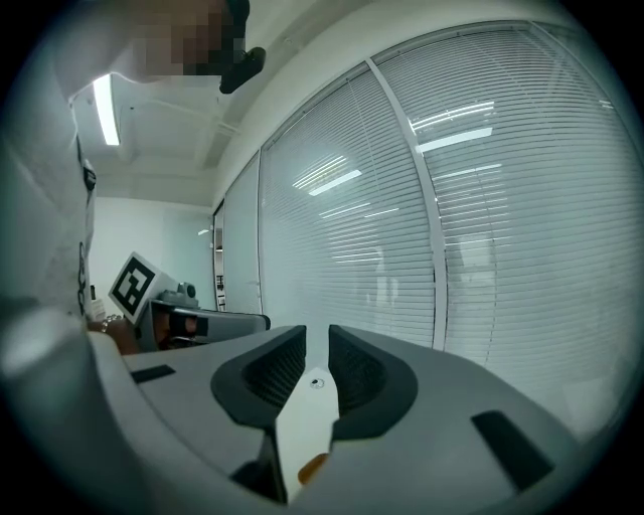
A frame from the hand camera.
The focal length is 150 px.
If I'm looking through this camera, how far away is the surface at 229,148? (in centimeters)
194.7

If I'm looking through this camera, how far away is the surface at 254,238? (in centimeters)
116.8

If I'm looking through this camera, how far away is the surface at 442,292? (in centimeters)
36.4

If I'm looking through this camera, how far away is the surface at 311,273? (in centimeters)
76.2

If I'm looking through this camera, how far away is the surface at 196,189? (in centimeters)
236.8

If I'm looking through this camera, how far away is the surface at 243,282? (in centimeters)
133.5

